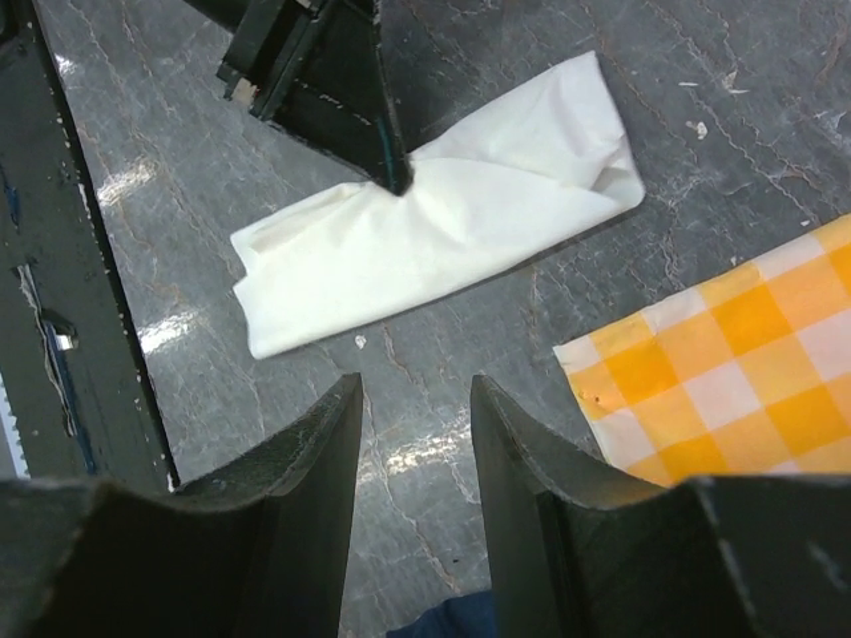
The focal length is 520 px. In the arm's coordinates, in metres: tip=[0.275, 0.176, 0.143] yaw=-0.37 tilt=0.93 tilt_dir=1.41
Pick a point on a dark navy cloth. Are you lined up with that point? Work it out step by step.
Dark navy cloth: at (468, 617)
Going straight down, the gripper lands at: (483, 367)
Error right in the picture ≈ -0.008 m
Error up in the picture ≈ -0.130 m
Picture right, in the arm's axes = (cos(yaw), sin(yaw)) = (cos(-0.37), sin(-0.37)) = (0.932, -0.362)
Picture up, in the arm's axes = (-sin(yaw), cos(yaw)) = (0.362, 0.932)
Move = error right × picture right + error up × picture up = -0.008 × (0.932, -0.362) + (-0.130) × (0.362, 0.932) = (-0.055, -0.118) m
Goal = tip + move = (0.275, 0.176) + (-0.055, -0.118) = (0.220, 0.058) m
Distance to move = √((-0.055)² + (-0.118)²) = 0.130 m
Lined up (within 0.02 m)? 0.130 ≥ 0.02, so no
